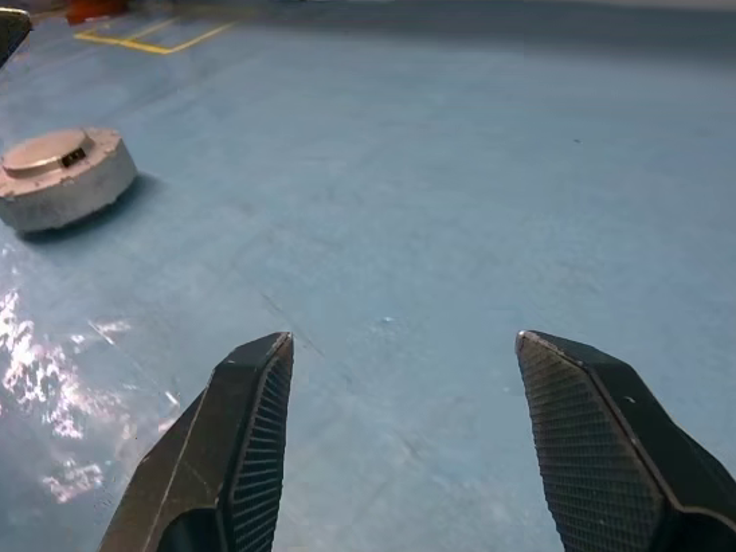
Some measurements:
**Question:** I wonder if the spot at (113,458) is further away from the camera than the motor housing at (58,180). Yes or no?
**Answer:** no

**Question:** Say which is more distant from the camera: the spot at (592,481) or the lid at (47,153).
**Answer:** lid at (47,153)

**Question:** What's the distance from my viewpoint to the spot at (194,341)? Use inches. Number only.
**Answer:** 10.1

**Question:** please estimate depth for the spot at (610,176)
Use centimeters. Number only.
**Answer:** 31.3

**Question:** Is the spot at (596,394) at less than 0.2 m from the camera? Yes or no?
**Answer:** yes

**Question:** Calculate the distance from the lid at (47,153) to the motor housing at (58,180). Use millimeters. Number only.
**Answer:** 31

